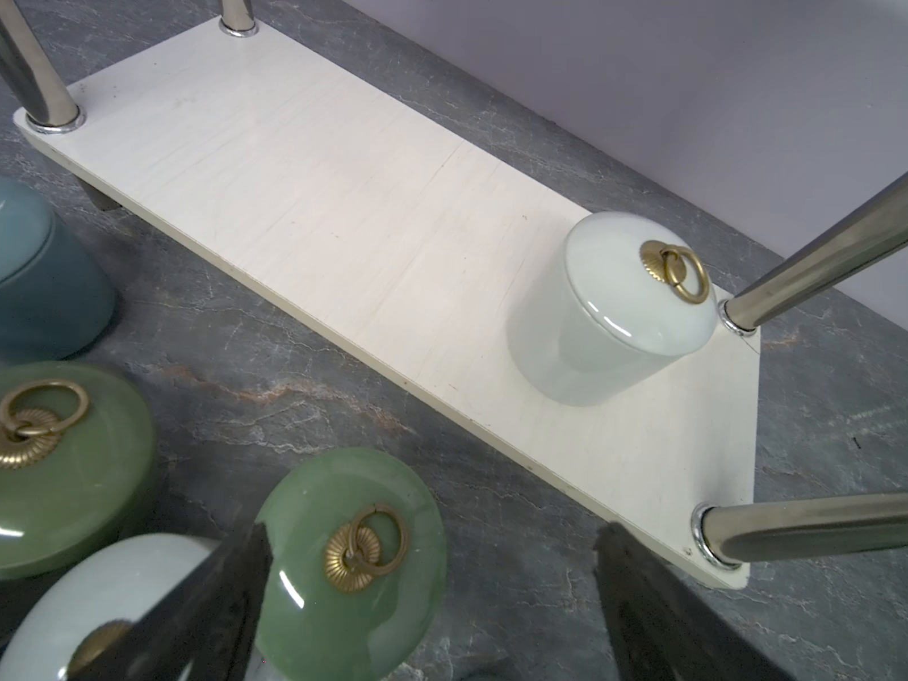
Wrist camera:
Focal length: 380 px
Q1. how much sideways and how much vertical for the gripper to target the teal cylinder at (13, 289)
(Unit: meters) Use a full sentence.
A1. Centering the claw on the teal cylinder at (13, 289) means moving it 0.201 meters to the left and 0.023 meters up.

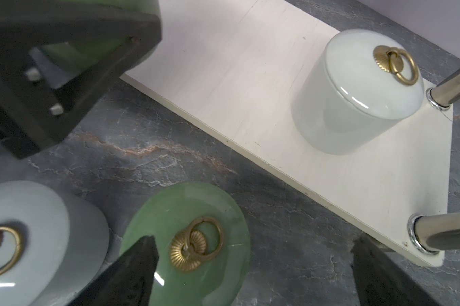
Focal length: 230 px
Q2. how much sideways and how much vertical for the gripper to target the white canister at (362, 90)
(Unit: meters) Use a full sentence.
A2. Centering the claw on the white canister at (362, 90) means moving it 0.070 meters to the right and 0.039 meters up.

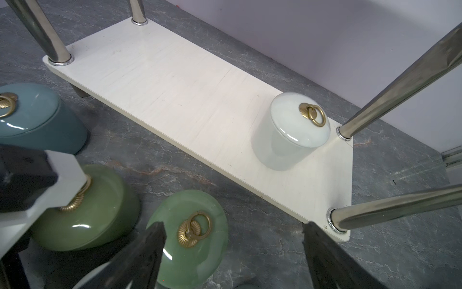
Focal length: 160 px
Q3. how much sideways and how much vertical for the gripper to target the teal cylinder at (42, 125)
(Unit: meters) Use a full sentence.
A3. Centering the claw on the teal cylinder at (42, 125) means moving it 0.217 meters to the left and 0.020 meters up.

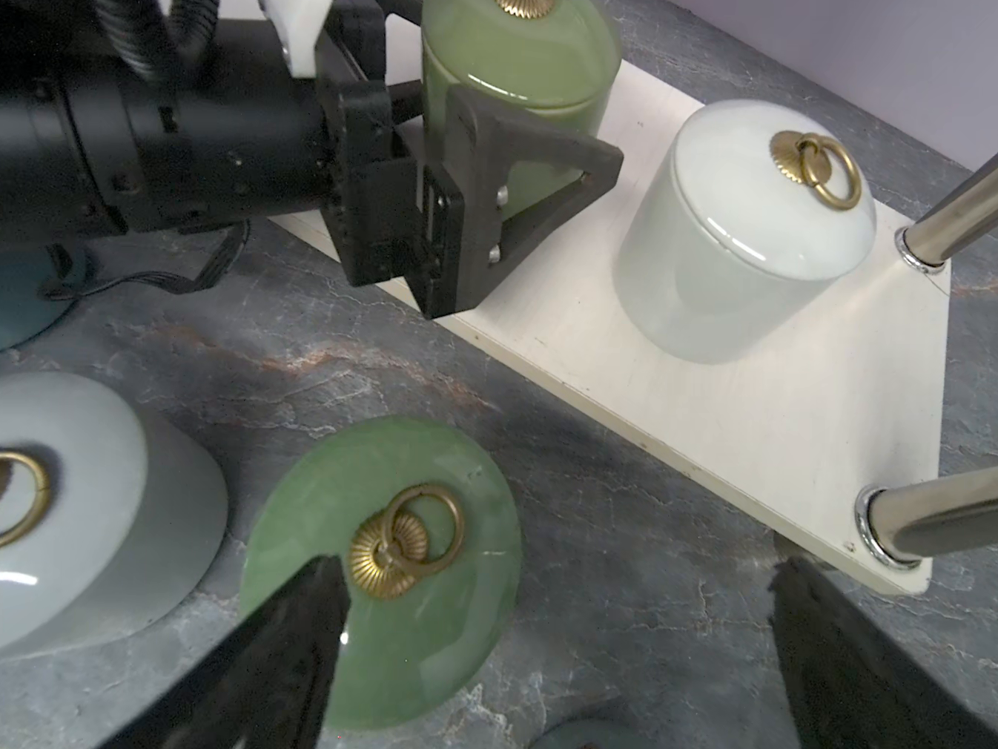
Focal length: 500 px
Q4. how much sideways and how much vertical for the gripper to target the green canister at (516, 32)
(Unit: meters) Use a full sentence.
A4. Centering the claw on the green canister at (516, 32) means moving it 0.013 meters to the left and 0.090 meters up.

